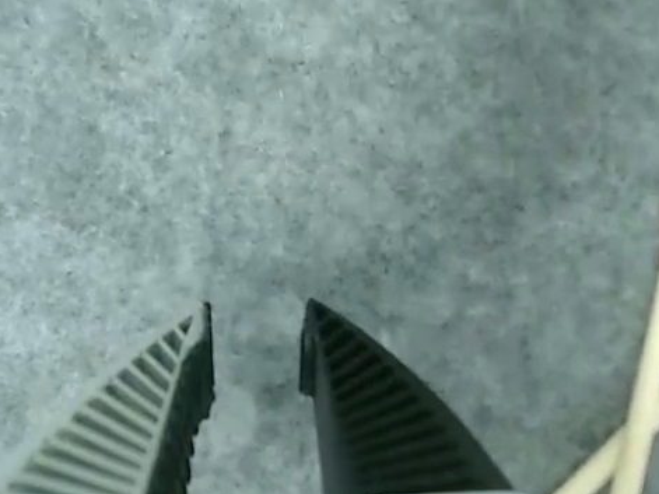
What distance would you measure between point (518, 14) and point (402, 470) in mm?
112

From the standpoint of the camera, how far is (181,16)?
0.14 metres

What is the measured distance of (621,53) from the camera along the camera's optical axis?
15.5 centimetres

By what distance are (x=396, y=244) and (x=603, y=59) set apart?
65 mm

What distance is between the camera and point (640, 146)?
156mm

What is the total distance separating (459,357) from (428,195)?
39 mm

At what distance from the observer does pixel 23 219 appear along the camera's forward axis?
0.457ft

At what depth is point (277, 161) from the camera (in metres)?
0.15

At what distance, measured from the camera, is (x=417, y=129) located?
149mm

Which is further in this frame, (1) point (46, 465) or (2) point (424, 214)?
(2) point (424, 214)

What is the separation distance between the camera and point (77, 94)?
0.14 meters

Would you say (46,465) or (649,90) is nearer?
(46,465)

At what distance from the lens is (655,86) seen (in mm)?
156

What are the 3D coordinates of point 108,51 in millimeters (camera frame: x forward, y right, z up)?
(140, -50, 44)

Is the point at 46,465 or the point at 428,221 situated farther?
the point at 428,221

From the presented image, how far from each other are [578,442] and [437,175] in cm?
7.2

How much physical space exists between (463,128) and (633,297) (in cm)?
5.7

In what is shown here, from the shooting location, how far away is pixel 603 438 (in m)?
0.16

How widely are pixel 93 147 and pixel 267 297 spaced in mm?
53

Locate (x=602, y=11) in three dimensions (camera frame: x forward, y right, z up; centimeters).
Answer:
(15.4, 6.4, 5.5)

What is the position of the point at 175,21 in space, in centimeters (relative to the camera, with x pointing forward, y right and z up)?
(14.2, -3.5, 5.1)
